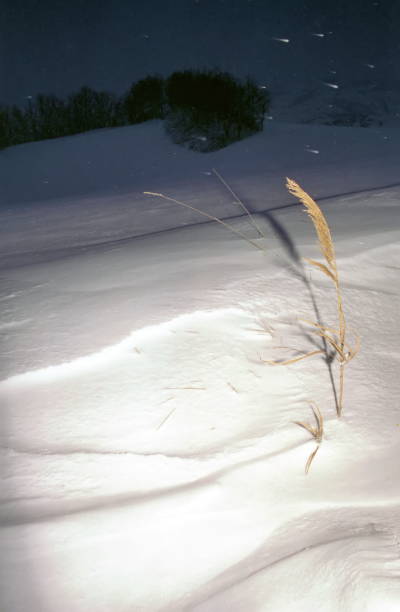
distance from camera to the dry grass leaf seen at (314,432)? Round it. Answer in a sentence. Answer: From where the picture was taken, the dry grass leaf seen at (314,432) is about 7 feet away.
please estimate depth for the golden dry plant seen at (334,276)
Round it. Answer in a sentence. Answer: The picture puts the golden dry plant seen at (334,276) at a depth of 7 feet.
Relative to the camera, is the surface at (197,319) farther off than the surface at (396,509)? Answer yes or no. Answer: Yes.
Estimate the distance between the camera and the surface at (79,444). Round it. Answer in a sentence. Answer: Measured from the camera, the surface at (79,444) is 7 feet away.
